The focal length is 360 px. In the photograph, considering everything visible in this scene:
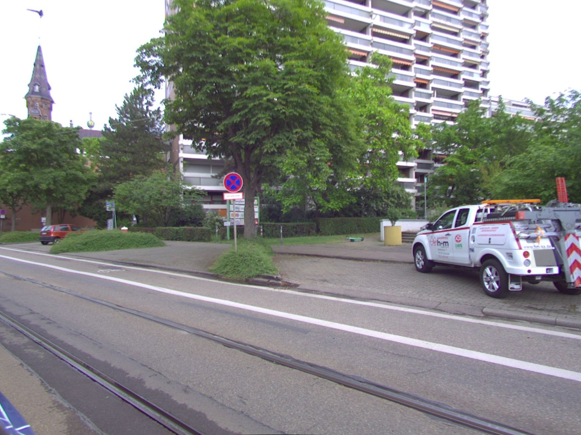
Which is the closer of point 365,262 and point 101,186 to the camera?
point 365,262

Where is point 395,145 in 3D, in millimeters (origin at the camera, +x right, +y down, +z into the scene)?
(7189, -4830, 25098)

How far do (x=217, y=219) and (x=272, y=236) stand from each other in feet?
18.5

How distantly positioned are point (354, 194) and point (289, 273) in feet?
60.5

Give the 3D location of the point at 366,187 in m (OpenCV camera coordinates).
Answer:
(6.08, -2.32, 29.23)

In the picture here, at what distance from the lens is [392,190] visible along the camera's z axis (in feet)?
94.1

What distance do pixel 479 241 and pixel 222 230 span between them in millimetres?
17815

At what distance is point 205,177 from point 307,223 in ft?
35.3

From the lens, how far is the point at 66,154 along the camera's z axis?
31884 mm

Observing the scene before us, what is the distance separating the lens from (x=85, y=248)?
19.4 metres

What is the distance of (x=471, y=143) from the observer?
4228 centimetres

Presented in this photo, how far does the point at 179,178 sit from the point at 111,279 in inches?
806

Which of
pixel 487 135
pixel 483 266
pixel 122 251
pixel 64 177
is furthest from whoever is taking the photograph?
pixel 487 135

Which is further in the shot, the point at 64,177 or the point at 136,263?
the point at 64,177

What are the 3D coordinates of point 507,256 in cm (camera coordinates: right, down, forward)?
(400, 70, 679)

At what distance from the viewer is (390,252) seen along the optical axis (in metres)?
15.7

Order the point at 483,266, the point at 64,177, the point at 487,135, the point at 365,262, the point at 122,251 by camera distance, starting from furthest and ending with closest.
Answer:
the point at 487,135
the point at 64,177
the point at 122,251
the point at 365,262
the point at 483,266

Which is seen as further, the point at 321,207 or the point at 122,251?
the point at 321,207

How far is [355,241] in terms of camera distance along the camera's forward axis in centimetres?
2230

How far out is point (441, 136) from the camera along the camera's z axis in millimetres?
36151

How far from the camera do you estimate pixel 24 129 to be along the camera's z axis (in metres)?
29.7

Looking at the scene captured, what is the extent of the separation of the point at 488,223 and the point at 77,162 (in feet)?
118

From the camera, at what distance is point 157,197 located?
88.1 feet
